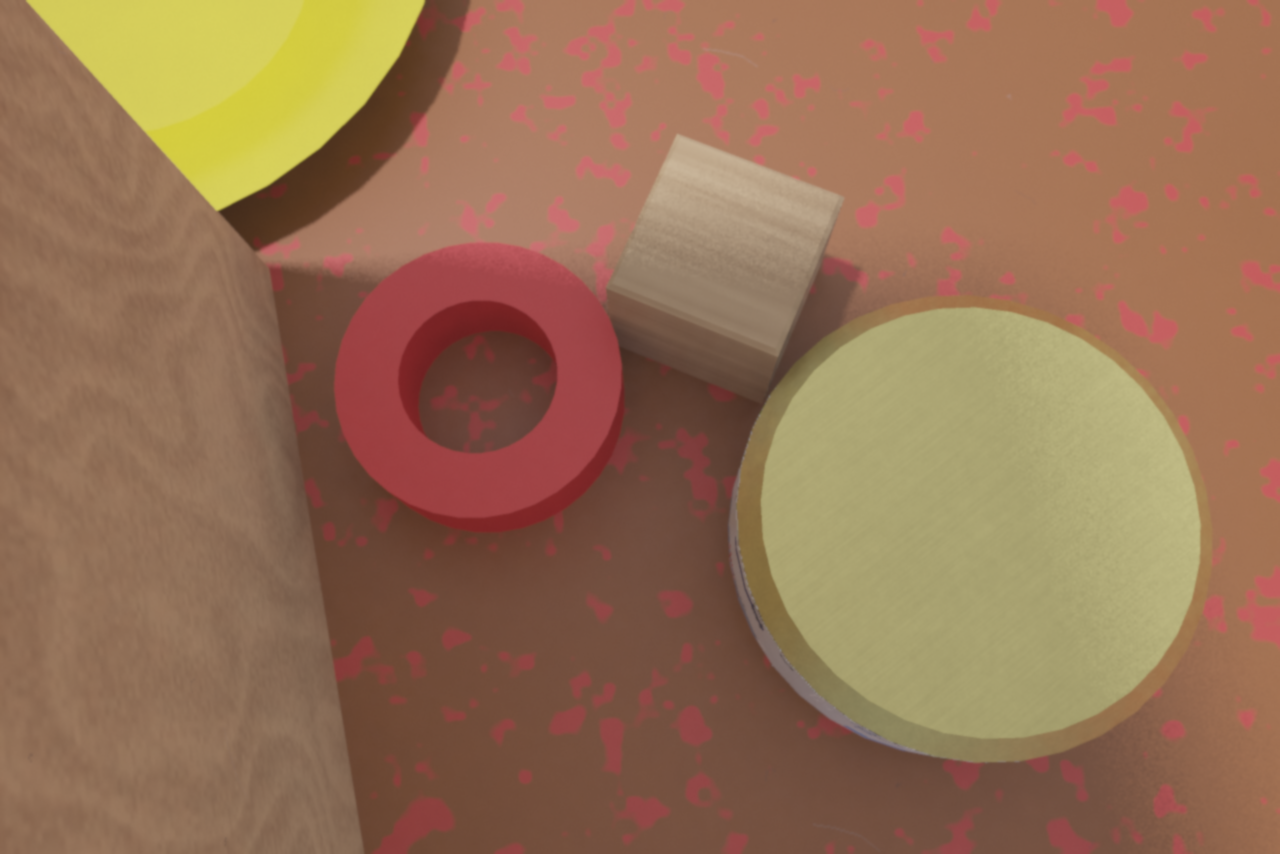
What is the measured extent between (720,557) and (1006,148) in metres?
0.115

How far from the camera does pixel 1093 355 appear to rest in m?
0.199

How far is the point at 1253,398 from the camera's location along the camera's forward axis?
232 mm

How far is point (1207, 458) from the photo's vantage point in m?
0.229

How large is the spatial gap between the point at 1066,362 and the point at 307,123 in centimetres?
16.3

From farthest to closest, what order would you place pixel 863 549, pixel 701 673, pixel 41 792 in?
pixel 701 673 → pixel 863 549 → pixel 41 792

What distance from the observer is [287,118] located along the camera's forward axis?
0.237 metres

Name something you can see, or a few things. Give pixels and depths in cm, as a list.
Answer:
- block [720,267]: 20.5 cm

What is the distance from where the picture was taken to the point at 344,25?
0.805 ft

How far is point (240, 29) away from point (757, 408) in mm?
150

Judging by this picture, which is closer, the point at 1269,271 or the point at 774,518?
the point at 774,518

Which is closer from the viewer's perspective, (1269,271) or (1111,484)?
(1111,484)

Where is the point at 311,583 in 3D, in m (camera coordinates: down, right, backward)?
(0.032, -0.067, -0.220)

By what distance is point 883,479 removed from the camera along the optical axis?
194 mm

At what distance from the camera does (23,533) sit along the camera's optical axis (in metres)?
0.119

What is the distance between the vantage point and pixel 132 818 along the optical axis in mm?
128

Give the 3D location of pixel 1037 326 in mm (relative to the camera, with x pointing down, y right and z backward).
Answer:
(-19, 73, -200)

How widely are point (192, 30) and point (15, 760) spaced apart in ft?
0.651
